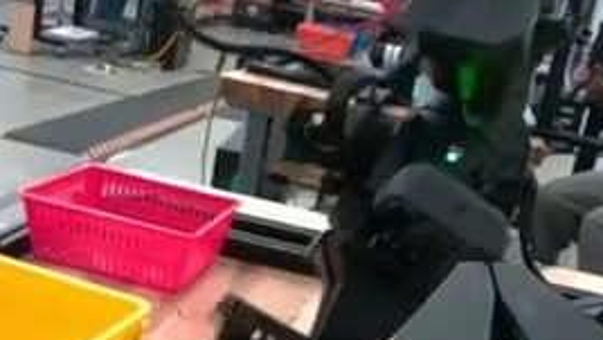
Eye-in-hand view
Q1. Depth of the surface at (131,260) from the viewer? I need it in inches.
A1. 23.8

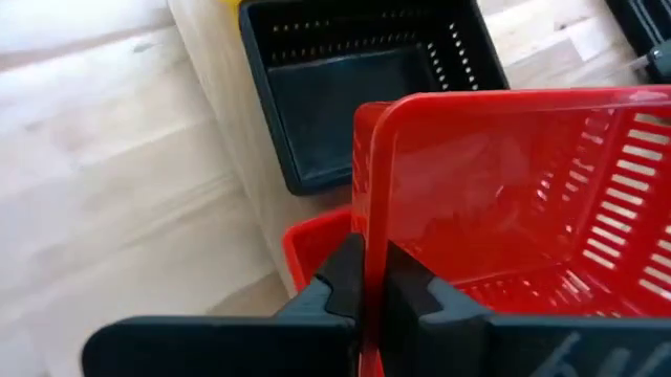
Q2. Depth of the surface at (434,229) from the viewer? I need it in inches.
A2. 6.3

